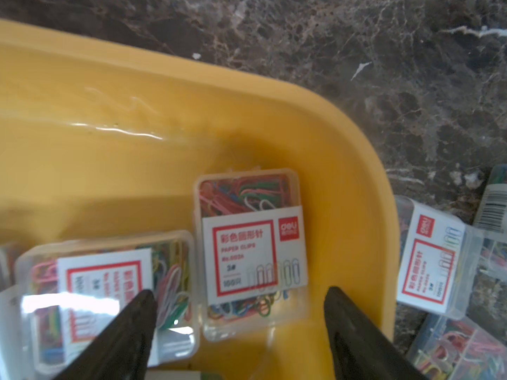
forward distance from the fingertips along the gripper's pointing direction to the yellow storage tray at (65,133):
5 cm.
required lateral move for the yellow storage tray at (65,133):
Left.
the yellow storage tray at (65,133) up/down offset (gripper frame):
5 cm up.
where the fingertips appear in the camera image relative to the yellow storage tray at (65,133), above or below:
Below.
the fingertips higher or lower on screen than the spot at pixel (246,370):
Higher.
